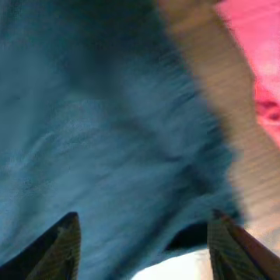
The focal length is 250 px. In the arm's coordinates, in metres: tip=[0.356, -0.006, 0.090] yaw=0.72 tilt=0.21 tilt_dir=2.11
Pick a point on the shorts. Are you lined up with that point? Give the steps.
Shorts: at (51, 117)
Where the gripper would land: (137, 154)
Error right in the image: about -0.063 m
Error up in the image: about 0.030 m
Image right, in the arm's axes = (cos(yaw), sin(yaw)) = (cos(0.72), sin(0.72)) = (0.752, 0.659)
Image up, in the arm's axes = (-sin(yaw), cos(yaw)) = (-0.659, 0.752)
Move = error right * image right + error up * image up = -0.063 * (0.752, 0.659) + 0.030 * (-0.659, 0.752) = (-0.067, -0.019) m
Goal = tip + move = (0.356, -0.006) + (-0.067, -0.019) = (0.289, -0.025) m
Length of the move = sqrt((-0.067)^2 + (-0.019)^2) = 0.070 m
Lined up (within 0.02 m)? 0.070 >= 0.02, so no
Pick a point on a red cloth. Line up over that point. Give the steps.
Red cloth: at (257, 70)
Where the gripper would land: (137, 154)
Error right in the image: about 0.079 m
Error up in the image: about 0.063 m
Image right, in the arm's axes = (cos(yaw), sin(yaw)) = (cos(0.72), sin(0.72)) = (0.752, 0.659)
Image up, in the arm's axes = (-sin(yaw), cos(yaw)) = (-0.659, 0.752)
Move = error right * image right + error up * image up = 0.079 * (0.752, 0.659) + 0.063 * (-0.659, 0.752) = (0.018, 0.099) m
Goal = tip + move = (0.356, -0.006) + (0.018, 0.099) = (0.374, 0.093) m
Length of the move = sqrt(0.018^2 + 0.099^2) = 0.101 m
Lined up before moving (within 0.02 m)? 0.101 >= 0.02, so no
